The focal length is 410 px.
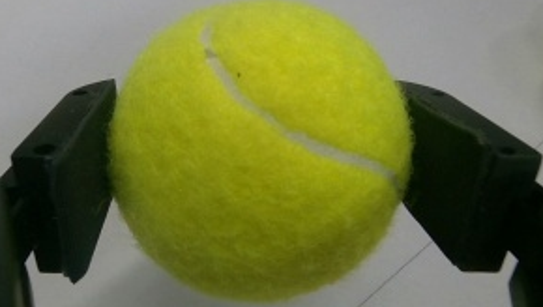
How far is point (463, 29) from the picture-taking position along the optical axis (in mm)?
258

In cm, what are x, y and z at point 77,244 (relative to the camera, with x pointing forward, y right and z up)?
(7.9, -3.9, -1.9)

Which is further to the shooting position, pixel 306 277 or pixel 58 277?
pixel 58 277

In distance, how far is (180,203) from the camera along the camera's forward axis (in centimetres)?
7.9

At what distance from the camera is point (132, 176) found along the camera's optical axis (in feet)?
0.277

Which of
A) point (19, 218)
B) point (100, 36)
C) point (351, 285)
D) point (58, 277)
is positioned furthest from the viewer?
point (100, 36)

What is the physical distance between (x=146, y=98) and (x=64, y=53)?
15.1 cm

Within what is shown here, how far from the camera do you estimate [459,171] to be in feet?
0.291

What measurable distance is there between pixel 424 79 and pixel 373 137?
172mm

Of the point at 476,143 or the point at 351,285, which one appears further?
the point at 351,285

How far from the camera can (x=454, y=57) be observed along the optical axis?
0.248 meters

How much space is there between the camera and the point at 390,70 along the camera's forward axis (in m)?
0.235

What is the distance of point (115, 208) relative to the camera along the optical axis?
0.175 meters

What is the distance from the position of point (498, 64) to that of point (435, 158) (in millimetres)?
191

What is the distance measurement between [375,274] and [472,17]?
0.176m

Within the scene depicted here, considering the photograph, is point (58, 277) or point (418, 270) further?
point (418, 270)

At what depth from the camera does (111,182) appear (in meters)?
0.093

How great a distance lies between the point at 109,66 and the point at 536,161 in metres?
0.187

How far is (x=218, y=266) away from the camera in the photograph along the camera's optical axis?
0.267 feet

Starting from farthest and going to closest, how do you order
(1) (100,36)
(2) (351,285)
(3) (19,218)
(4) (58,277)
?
(1) (100,36) > (2) (351,285) > (4) (58,277) > (3) (19,218)

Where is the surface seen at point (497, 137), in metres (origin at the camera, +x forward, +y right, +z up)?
(0.085, 0.044, 0.003)

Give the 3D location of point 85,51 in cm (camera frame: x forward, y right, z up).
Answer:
(20.4, -9.8, 5.4)
